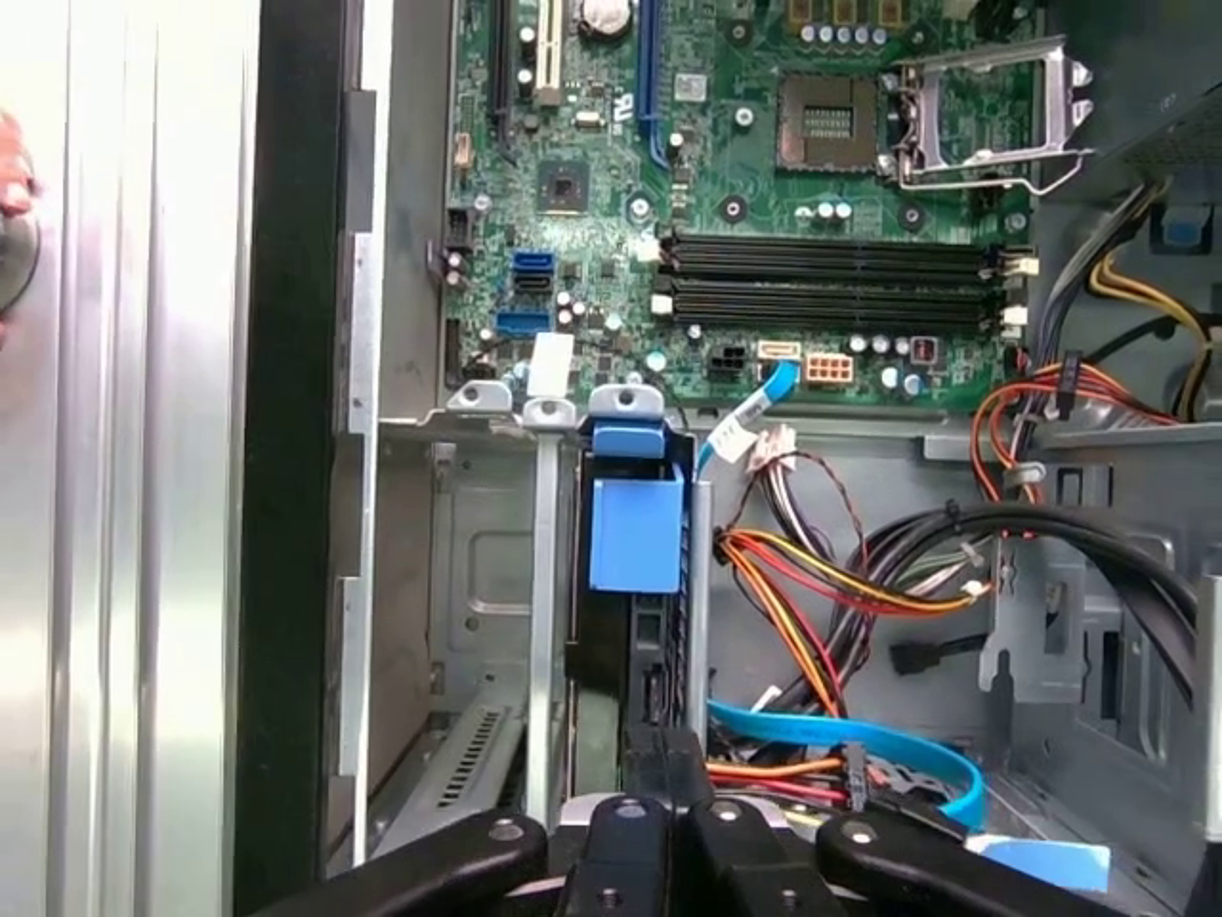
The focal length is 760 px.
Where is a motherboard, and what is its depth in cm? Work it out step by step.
Position in the image: (680, 191)
Edges: (450, 196), (1030, 206)
Span in the image = √((1030 - 450)² + (206 - 196)²) = 580 px
Real span ≈ 24.4 cm
Depth = focal length × real span / span in the image = 760 × 24.4 / 580 = 32.0 cm
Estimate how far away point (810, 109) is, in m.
0.314
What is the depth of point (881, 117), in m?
0.315
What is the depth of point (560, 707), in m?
0.181
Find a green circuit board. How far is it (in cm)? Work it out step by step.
Position in the image: (569, 186)
Edges: (449, 194), (1028, 206)
Span in the image = √((1028 - 449)² + (206 - 194)²) = 579 px
Real span ≈ 24.3 cm
Depth = focal length × real span / span in the image = 760 × 24.3 / 579 = 31.9 cm
